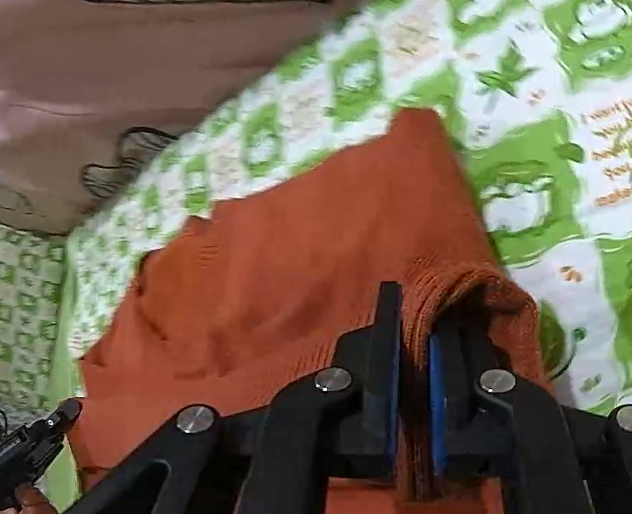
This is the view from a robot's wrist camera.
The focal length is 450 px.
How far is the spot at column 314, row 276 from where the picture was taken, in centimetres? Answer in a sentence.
Seen from the camera, the spot at column 314, row 276 lies at a depth of 18.7 cm.
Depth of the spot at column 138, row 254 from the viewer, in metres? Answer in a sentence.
The spot at column 138, row 254 appears at a camera distance of 0.406 m.
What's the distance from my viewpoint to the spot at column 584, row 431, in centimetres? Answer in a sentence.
The spot at column 584, row 431 appears at a camera distance of 6.6 cm.
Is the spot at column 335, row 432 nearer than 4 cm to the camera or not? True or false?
false
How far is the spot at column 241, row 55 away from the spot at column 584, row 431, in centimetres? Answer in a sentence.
From the spot at column 241, row 55 to the spot at column 584, row 431 it is 29.9 cm.
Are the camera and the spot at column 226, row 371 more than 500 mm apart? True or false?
false
